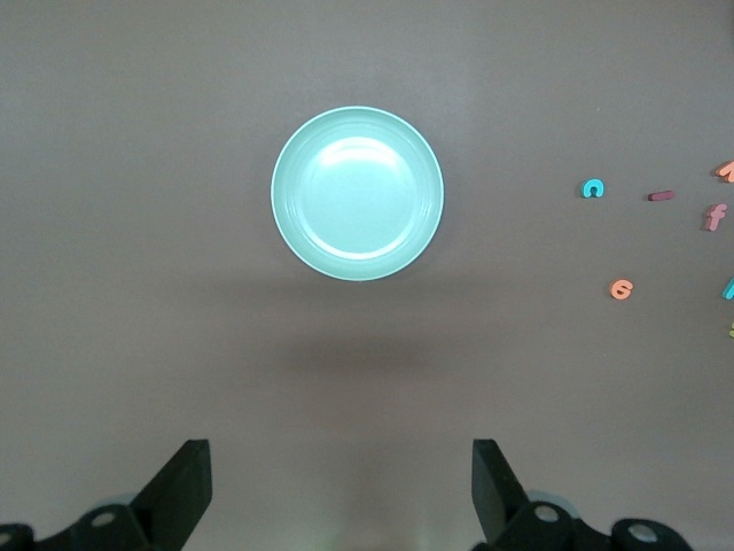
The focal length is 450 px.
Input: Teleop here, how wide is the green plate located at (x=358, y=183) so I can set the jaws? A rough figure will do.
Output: It's about 8 in across.
